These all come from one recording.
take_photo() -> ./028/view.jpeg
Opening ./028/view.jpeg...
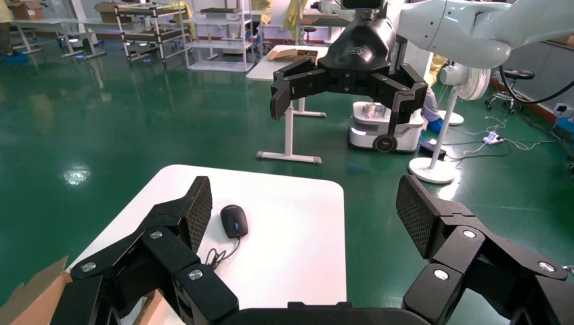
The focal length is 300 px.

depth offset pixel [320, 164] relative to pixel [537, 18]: 1868 millimeters
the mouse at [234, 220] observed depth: 700 millimeters
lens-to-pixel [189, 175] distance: 896 millimeters
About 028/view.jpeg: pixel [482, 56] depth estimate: 621 millimeters
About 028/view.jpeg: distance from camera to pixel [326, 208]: 804 millimeters
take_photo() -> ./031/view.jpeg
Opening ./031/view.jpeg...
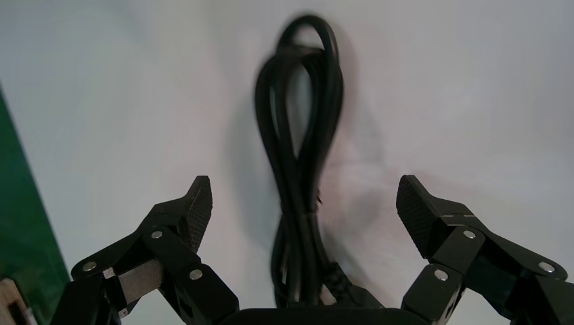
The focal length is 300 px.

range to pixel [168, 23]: 180 millimeters
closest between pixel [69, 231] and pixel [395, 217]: pixel [395, 217]
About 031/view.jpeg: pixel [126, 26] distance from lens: 193 millimeters
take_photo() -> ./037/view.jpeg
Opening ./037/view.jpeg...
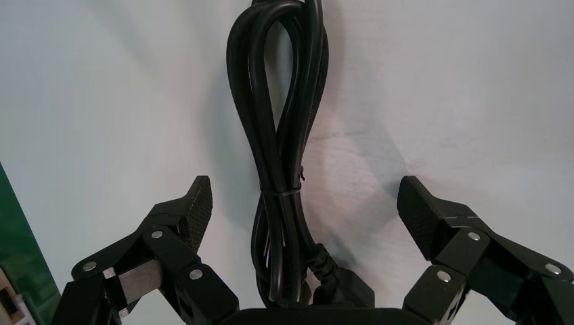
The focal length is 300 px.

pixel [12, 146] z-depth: 264 millimeters
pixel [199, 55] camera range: 162 millimeters
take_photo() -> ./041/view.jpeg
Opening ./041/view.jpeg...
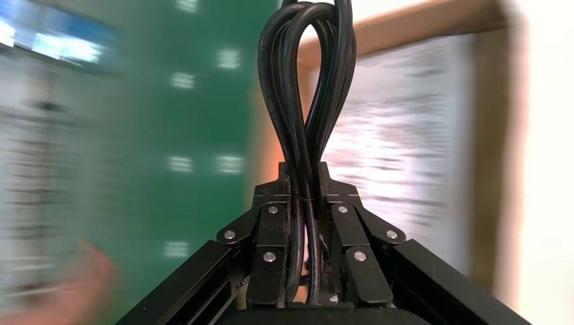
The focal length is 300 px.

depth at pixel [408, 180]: 247 millimeters
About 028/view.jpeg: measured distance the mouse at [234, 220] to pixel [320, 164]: 1736 millimeters
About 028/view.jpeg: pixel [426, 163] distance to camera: 2242 millimeters
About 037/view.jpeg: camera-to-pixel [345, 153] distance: 156 millimeters
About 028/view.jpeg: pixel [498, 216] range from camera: 1859 millimeters
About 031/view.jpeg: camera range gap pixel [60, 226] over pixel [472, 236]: 210 millimeters
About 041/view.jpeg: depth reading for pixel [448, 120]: 221 millimeters
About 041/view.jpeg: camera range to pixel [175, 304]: 78 millimeters
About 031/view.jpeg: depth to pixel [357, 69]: 149 millimeters
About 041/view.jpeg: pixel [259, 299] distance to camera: 78 millimeters
